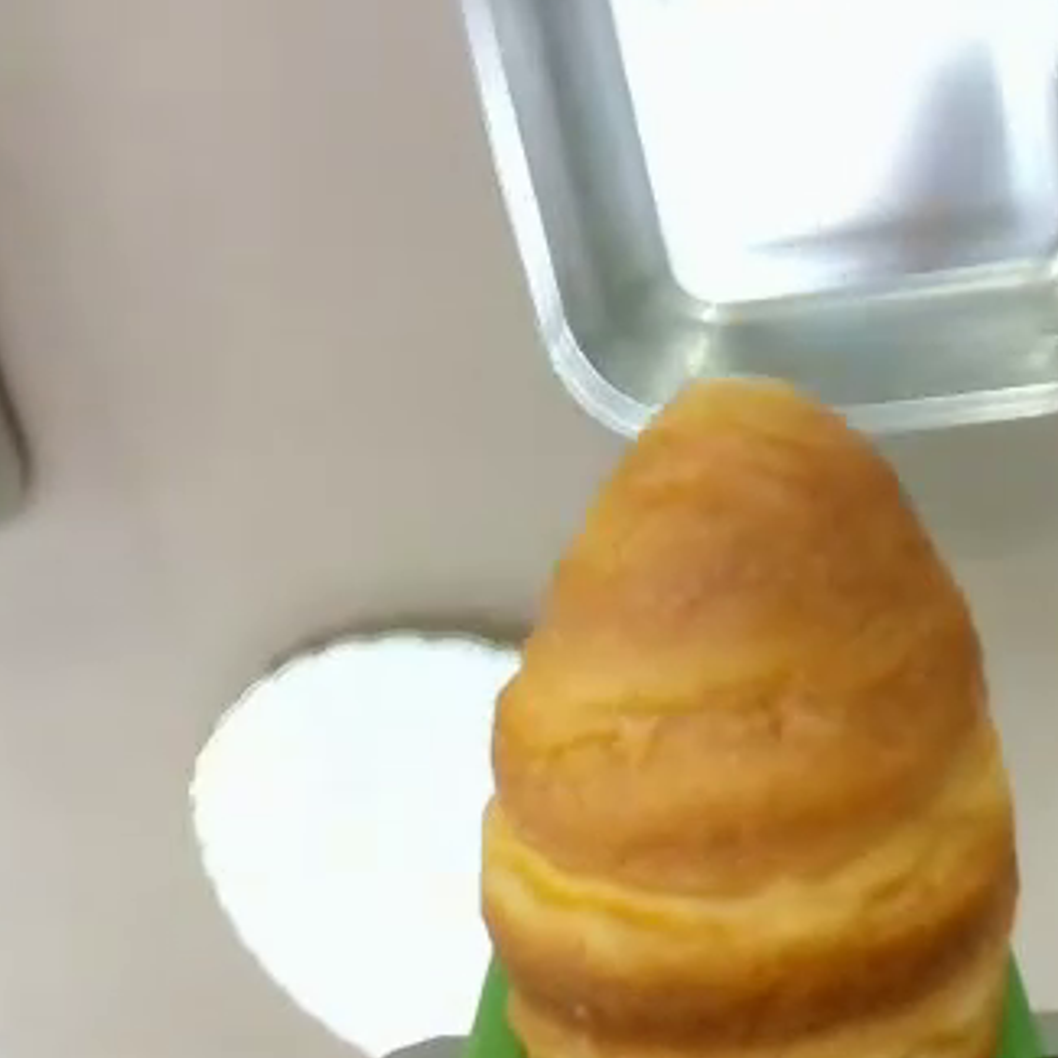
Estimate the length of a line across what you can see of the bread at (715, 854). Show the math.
Actual size ≈ 4.9 cm
Opposite edges: (483, 854), (1014, 854)
Size in pixels = 1014 − 483 = 531 px
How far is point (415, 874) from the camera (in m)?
0.40
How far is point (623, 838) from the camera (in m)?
0.09
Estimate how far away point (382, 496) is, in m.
0.33
